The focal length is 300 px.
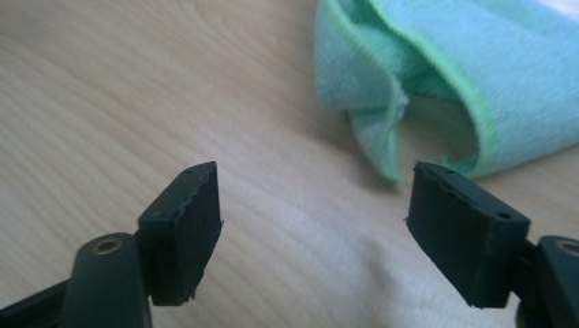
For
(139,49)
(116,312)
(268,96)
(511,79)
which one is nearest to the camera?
(116,312)

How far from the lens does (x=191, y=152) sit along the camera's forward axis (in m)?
0.17

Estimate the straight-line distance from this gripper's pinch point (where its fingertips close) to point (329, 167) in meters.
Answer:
0.05

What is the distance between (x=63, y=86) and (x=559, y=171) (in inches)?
11.93

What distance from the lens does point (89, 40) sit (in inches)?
9.00

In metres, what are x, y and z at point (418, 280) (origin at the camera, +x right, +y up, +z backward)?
(0.056, -0.051, -0.128)

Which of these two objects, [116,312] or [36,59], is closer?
[116,312]

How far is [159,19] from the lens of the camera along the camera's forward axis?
23.6cm

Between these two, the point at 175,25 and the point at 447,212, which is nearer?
the point at 447,212

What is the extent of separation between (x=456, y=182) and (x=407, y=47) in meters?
0.09

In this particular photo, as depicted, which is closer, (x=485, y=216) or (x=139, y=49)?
(x=485, y=216)

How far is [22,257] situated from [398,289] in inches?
7.03

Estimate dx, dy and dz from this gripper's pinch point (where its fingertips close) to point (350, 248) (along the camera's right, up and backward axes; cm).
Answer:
(1.9, -3.2, -2.4)

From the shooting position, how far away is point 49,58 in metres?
0.22

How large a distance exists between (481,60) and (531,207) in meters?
0.07

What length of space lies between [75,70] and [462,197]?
0.826 ft

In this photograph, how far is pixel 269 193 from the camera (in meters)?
0.15

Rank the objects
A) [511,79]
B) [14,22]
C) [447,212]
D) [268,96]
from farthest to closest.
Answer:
[14,22]
[268,96]
[511,79]
[447,212]

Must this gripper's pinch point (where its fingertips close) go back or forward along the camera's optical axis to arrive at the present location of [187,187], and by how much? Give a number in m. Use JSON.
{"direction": "back", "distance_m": 0.031}

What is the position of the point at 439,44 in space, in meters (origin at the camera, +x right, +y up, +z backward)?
(0.072, 0.057, -0.142)

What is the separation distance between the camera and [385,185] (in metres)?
0.15

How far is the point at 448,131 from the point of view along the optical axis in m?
0.17

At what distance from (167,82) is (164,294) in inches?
6.41

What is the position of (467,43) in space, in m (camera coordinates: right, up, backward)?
(0.086, 0.058, -0.142)

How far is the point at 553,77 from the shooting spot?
5.22 inches

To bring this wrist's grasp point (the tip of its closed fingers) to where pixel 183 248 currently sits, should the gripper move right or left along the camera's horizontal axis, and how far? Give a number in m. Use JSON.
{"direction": "left", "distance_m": 0.034}

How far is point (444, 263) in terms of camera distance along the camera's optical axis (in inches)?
3.22
